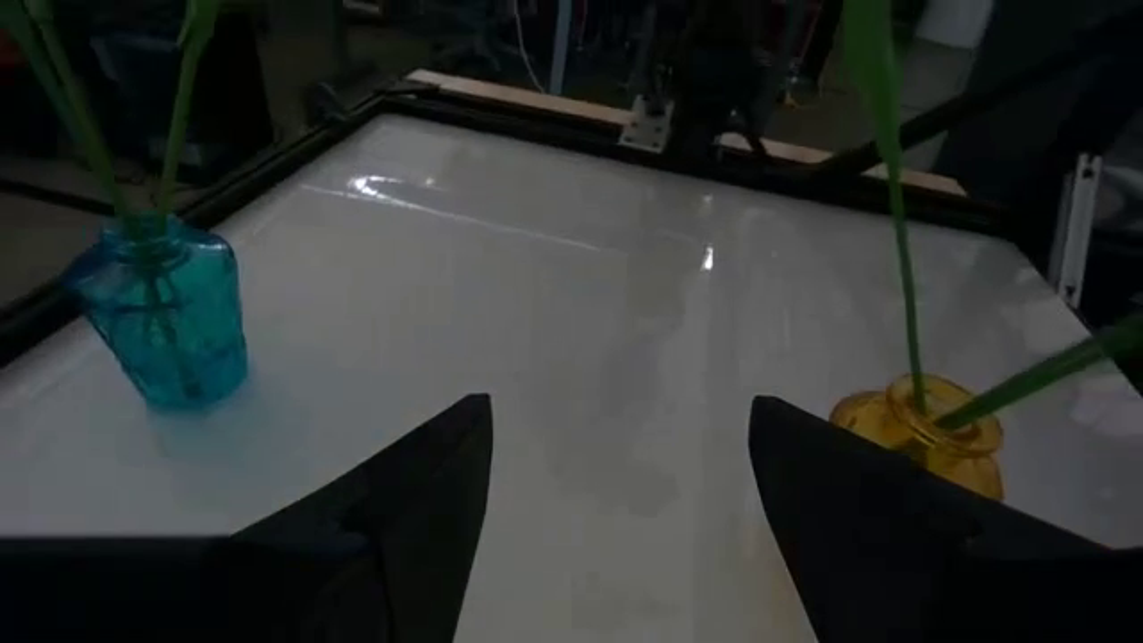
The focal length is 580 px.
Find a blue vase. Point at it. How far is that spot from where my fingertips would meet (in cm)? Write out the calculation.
Where the fingertips would meet: at (629, 429), depth: about 11.0 cm
Blue vase: at (152, 279), depth: about 26.8 cm
Forward = object depth - fingertip depth = 26.8 - 11.0 = 15.8 cm
Right of the fingertips: about -20.8 cm
Down from the fingertips: about -4.2 cm
Distance = sqrt(forward^2 + right^2 + down^2) = sqrt(15.8^2 + (-20.8)^2 + (-4.2)^2) = 26.5 cm
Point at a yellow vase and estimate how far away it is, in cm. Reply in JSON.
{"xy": [883, 417], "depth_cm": 26.0}
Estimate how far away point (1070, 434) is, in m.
0.397
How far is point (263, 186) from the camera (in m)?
0.510
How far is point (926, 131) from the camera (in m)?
0.608
